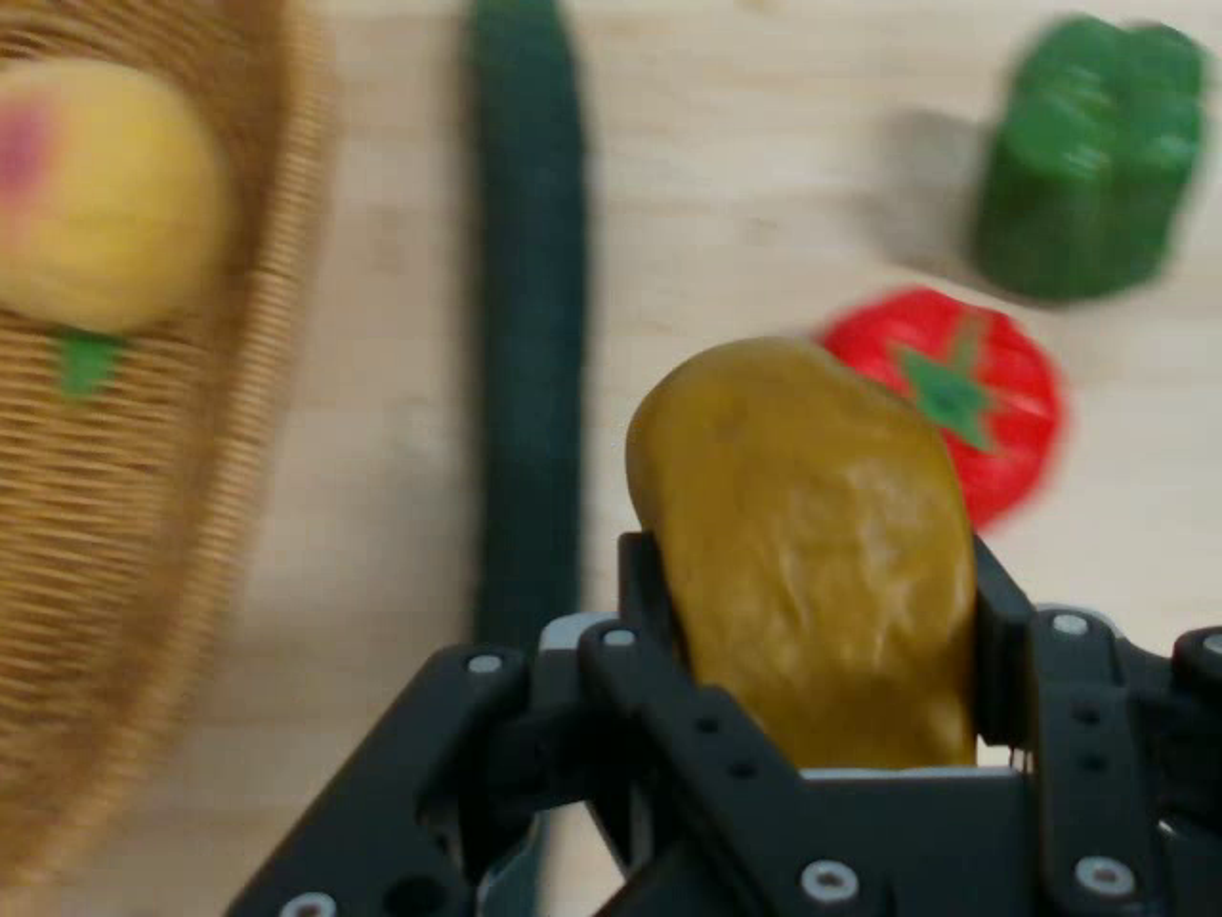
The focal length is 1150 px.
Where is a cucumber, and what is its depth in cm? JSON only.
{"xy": [526, 344], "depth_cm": 34.6}
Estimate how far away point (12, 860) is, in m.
0.28
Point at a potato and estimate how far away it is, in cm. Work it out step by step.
Pixel: (812, 547)
Edge pixels: (661, 552), (972, 552)
Apparent size = 972 - 661 = 311 px
True size ~ 4.4 cm
Distance from the camera = focal length * true size / apparent size = 1150 * 4.4 / 311 = 16.3 cm
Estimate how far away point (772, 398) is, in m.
0.18
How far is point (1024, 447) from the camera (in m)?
0.31
